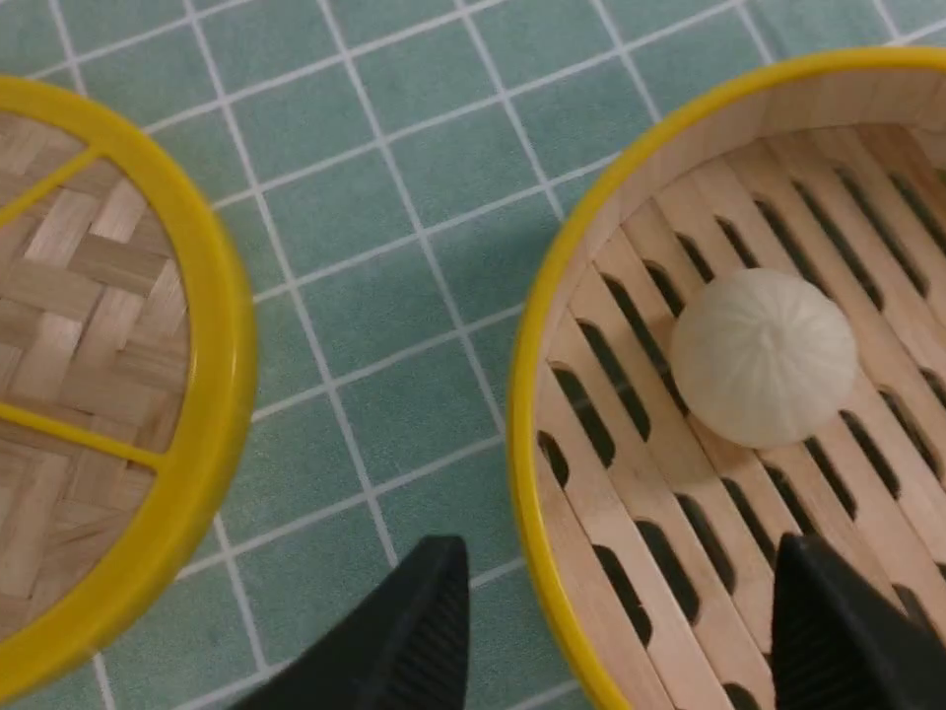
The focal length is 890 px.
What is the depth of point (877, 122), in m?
0.292
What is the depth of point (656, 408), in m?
0.275
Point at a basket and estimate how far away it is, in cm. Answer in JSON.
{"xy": [104, 376], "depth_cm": 28.6}
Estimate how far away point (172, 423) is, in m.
0.286
